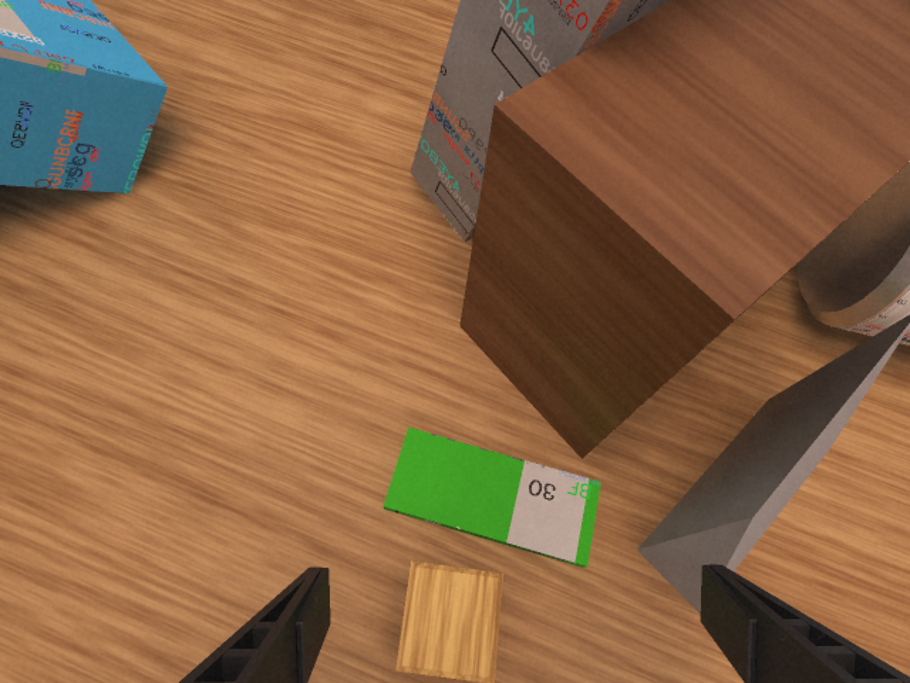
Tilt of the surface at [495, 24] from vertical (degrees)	0 deg
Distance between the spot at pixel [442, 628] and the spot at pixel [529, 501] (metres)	0.050 meters
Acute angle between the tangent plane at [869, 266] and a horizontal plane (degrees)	90 deg
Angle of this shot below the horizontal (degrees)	65 deg
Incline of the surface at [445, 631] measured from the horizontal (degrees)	0 deg
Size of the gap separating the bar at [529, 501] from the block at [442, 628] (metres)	0.011 meters
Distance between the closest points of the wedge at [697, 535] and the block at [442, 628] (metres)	0.046 meters
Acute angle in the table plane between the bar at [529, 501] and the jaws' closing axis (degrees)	16 deg
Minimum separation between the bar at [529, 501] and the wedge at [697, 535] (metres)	0.015 meters
